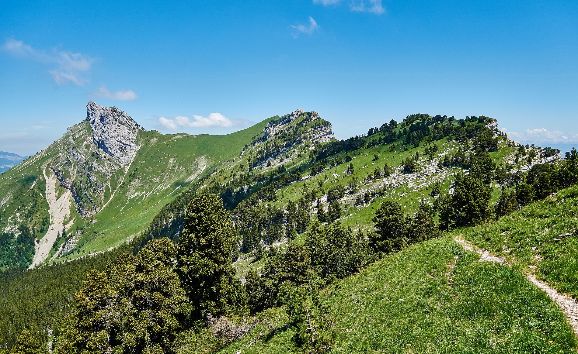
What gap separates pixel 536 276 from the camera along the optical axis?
11.3 meters

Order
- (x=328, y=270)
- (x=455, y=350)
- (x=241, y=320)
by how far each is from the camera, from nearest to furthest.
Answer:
(x=455, y=350), (x=241, y=320), (x=328, y=270)

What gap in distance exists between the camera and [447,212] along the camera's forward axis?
58.2m

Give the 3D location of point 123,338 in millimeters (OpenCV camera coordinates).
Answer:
(-18740, 18242, 26797)

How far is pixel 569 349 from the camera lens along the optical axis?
670 cm

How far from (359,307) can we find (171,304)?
22.2 metres

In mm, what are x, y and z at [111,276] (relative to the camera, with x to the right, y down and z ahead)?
(-31684, 17834, 42281)

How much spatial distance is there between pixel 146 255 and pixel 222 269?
9.53 metres

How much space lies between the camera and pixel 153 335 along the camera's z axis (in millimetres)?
26891

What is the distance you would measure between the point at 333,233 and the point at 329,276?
2375 centimetres

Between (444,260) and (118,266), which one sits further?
(118,266)

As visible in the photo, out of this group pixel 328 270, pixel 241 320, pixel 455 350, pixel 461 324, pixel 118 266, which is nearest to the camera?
pixel 455 350

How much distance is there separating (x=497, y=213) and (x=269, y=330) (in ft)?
285

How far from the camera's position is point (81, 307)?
2878 cm

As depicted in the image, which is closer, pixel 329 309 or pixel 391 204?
pixel 329 309

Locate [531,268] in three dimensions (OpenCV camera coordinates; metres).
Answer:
(12.48, 4.73, 12.21)

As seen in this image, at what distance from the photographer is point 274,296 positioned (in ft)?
203

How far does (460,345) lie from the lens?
8234 millimetres

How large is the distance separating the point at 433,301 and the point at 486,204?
53.2 metres

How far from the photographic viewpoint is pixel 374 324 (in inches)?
535

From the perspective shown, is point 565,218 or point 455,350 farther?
point 565,218

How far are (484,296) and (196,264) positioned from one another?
99.2 ft

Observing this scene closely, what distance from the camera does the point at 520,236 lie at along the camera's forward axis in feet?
53.6
